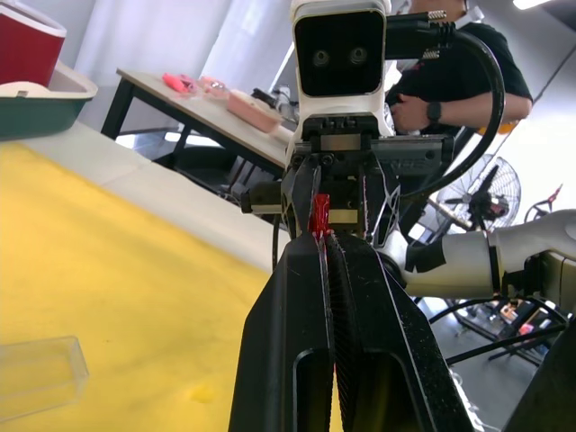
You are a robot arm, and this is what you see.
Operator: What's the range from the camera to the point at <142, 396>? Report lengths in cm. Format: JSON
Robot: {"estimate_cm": 24.9}
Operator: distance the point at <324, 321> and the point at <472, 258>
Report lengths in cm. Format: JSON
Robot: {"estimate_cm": 32.2}
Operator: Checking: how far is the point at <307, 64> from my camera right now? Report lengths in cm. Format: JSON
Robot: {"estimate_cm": 17.0}
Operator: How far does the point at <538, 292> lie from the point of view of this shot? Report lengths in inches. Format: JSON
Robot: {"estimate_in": 11.6}
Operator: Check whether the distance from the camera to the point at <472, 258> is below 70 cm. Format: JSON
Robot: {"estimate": true}
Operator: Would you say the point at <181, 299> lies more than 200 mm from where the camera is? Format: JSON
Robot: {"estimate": true}
